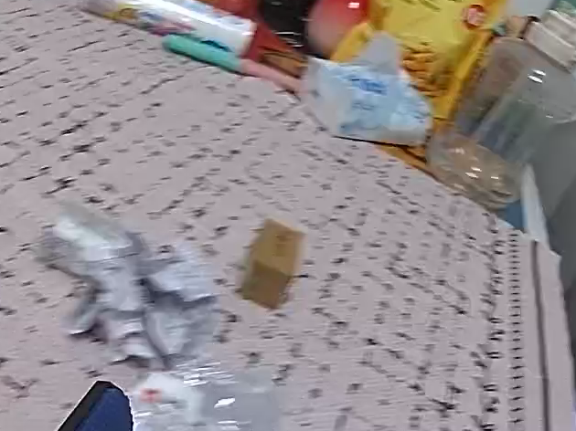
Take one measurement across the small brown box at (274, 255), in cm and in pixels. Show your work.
True size: about 5.4 cm
Opposite edges: (257, 304), (286, 224)
Size in pixels = sqrt((286 - 257)^2 + (304 - 224)^2) = 85 px
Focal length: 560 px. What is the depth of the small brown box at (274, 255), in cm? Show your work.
Distance = focal length * true size / size in pixels = 560 * 5.4 / 85 = 35.6 cm
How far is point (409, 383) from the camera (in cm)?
34.7
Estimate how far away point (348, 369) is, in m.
0.33
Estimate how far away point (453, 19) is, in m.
0.71
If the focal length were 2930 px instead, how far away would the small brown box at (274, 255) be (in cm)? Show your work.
Distance = focal length * true size / size in pixels = 2930 * 5.4 / 85 = 186.1 cm
